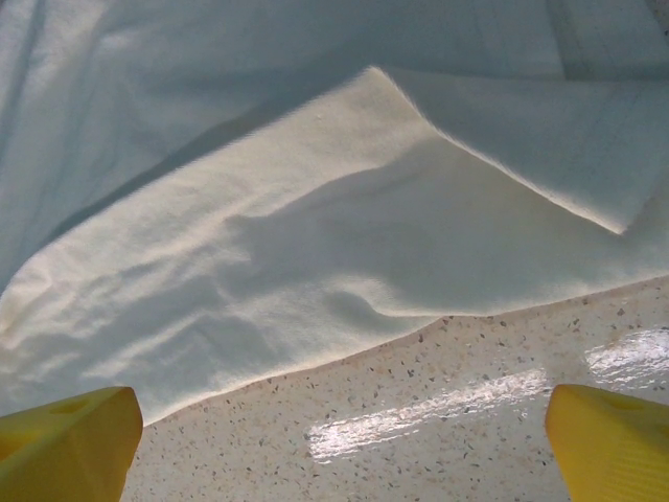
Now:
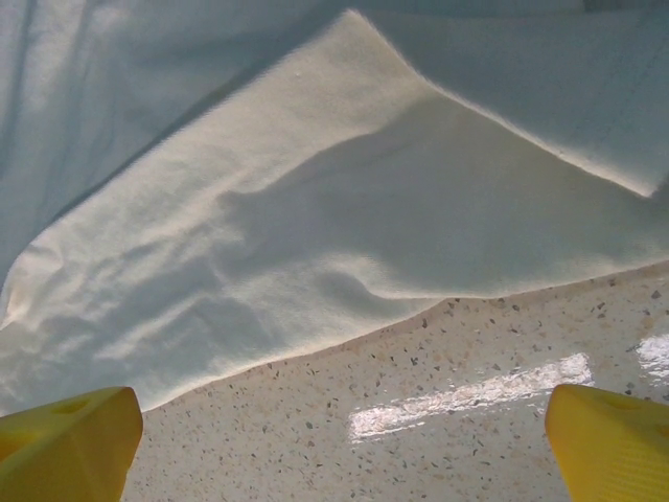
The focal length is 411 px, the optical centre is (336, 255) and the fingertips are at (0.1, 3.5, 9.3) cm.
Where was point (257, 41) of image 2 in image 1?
[271, 79]
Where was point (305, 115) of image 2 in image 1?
[320, 151]
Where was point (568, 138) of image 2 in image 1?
[556, 184]
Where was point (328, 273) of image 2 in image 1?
[336, 293]
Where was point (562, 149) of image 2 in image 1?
[552, 193]
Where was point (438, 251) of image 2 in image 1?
[438, 274]
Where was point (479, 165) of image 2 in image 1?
[475, 200]
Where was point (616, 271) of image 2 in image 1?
[589, 292]
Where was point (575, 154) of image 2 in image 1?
[562, 198]
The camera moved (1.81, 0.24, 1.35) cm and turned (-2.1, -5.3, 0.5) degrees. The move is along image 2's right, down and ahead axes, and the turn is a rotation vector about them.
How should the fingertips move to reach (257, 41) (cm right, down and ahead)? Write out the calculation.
Same point in image 1: (271, 79)
Lens distortion: small
Corrected for the turn = (271, 79) rotated by (2.1, 5.3, -0.5) degrees = (307, 63)
Shift in x = 307 - 257 = 50 px
Pixels from centre = 307 - 336 = -29 px
Depth = (focal length · move right - pixels from centre · move ahead) / shift = (411 · 1.81 - (-29) · 1.35) / 50 = (743.91 - (-39.15)) / 50 = 783.06 / 50 = 15.7 cm
Right of the camera = (x - centre x) · depth / focal length = (257 - 336) · 15.7 / 411 = -3.0 cm
Down from the camera = (y - centre y) · depth / focal length = (41 - 255) · 15.7 / 411 = -8.2 cm
From the fingertips = (right, down, depth) - fingertips = (-3.0, -8.2, 15.7) - (0.1, 3.5, 9.3) = (-3.1, -11.7, 6.4) cm
Between the fingers? no
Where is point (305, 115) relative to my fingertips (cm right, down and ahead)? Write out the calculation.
Same point in image 1: (320, 151)
Lens distortion: small
Corrected for the turn = (320, 151) rotated by (2.1, 5.3, -0.5) degrees = (357, 135)
Shift in x = 357 - 305 = 52 px
Pixels from centre = 357 - 336 = 21 px
Depth = (focal length · move right - pixels from centre · move ahead) / shift = (411 · 1.81 - 21 · 1.35) / 52 = (743.91 - 28.35) / 52 = 715.56 / 52 = 13.8 cm
Right of the camera = (x - centre x) · depth / focal length = (305 - 336) · 13.8 / 411 = -1.0 cm
Down from the camera = (y - centre y) · depth / focal length = (115 - 255) · 13.8 / 411 = -4.7 cm
From the fingertips = (right, down, depth) - fingertips = (-1.0, -4.7, 13.8) - (0.1, 3.5, 9.3) = (-1.1, -8.2, 4.5) cm
Between the fingers? no
